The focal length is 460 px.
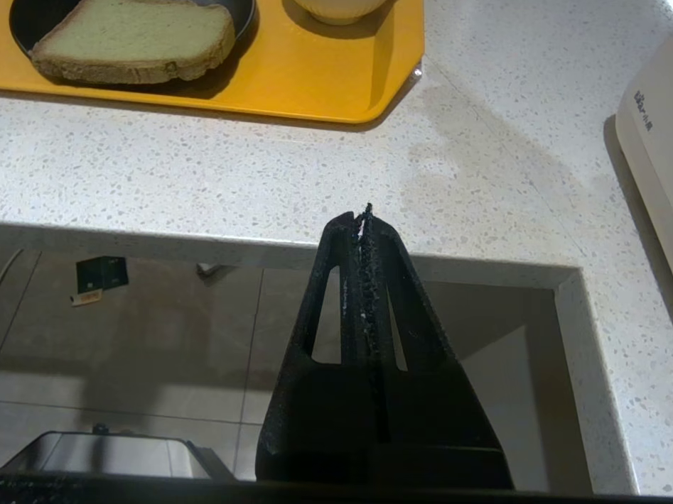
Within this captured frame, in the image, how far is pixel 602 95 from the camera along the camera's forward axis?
0.392 metres

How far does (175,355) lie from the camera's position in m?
1.113

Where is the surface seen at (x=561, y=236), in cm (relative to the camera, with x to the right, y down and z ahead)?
(15.6, -1.1, 32.4)

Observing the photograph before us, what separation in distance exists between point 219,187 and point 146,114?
92 mm

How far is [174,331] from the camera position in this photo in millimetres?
1143

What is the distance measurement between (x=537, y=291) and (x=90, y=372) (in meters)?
1.059

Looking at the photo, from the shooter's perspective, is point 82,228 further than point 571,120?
No

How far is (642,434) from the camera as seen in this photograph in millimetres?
261

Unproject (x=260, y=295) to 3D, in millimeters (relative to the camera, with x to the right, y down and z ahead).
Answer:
(-202, 116, 1213)

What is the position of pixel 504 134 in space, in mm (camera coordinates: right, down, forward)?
(132, -93, 366)

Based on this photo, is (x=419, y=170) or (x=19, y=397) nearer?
(x=419, y=170)

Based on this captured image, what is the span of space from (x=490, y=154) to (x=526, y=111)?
0.059m

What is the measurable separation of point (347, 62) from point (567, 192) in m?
0.201

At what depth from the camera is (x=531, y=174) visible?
0.349 metres

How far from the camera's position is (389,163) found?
34.3 centimetres

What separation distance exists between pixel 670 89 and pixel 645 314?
14.4cm

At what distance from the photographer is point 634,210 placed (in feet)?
1.115

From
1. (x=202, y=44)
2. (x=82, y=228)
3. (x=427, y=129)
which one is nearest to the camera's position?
(x=82, y=228)

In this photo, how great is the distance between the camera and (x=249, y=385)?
3.590 feet

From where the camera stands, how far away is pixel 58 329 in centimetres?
111.8

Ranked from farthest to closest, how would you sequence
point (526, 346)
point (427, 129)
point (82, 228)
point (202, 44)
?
point (526, 346) → point (427, 129) → point (202, 44) → point (82, 228)

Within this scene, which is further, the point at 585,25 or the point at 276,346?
the point at 276,346

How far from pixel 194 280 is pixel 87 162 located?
93.7cm
